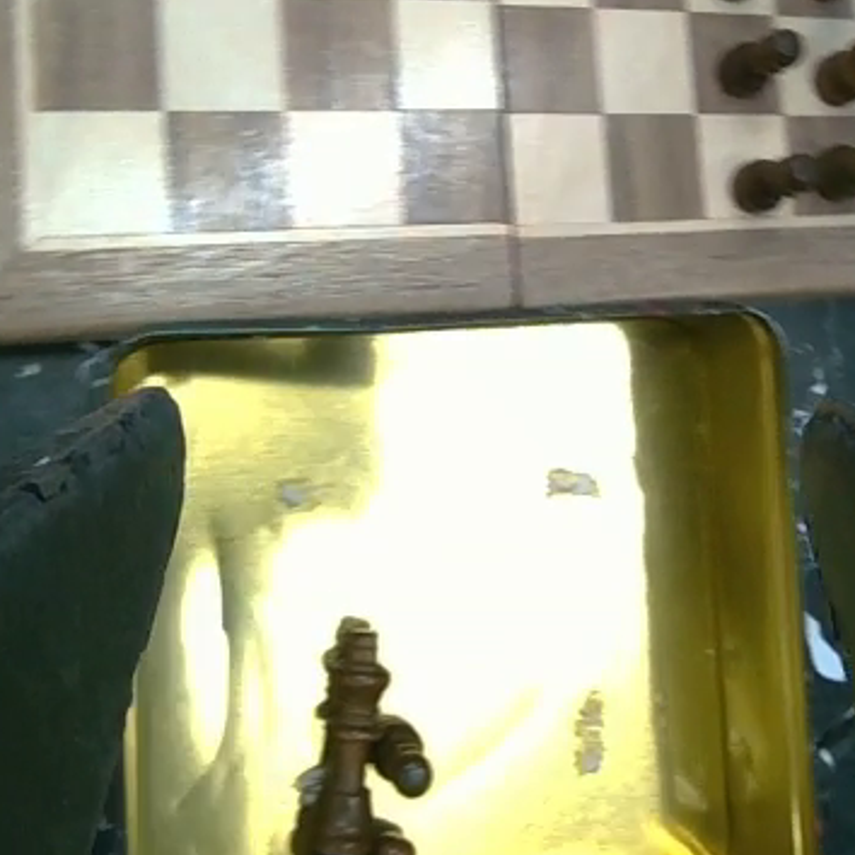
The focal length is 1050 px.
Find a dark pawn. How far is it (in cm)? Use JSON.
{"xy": [754, 59], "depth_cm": 29.1}
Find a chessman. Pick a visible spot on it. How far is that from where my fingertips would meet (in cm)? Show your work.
Where the fingertips would meet: pixel (488, 417), depth ≈ 14.9 cm
Chessman: pixel (370, 740), depth ≈ 26.9 cm
Ahead = object depth − fingertip depth = 26.9 − 14.9 = 12.0 cm
Right of the fingertips ≈ -3.2 cm
Down from the fingertips ≈ 9.8 cm
Straight-line distance = √(ahead² + right² + down²) = √(12.0² + (-3.2)² + 9.8²) = 15.8 cm
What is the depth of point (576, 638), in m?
0.300
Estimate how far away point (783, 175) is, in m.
0.285
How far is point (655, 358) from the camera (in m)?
0.314
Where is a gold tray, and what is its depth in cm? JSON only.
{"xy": [498, 489], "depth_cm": 29.7}
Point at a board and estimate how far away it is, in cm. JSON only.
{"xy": [322, 18], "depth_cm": 27.1}
